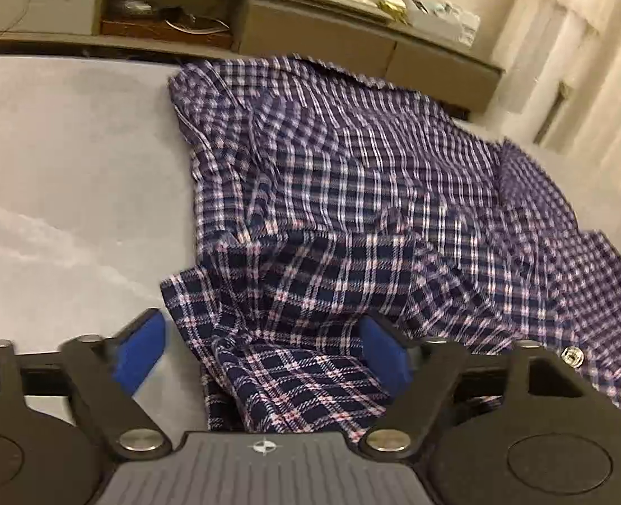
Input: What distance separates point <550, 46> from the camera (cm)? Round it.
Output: 150 centimeters
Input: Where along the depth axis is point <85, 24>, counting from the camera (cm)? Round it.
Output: 108 centimeters
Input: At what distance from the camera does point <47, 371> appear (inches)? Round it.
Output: 3 inches
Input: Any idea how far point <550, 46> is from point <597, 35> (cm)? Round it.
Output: 33 centimeters
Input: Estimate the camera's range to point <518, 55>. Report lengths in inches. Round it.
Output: 63 inches
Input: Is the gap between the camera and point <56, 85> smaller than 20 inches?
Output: yep
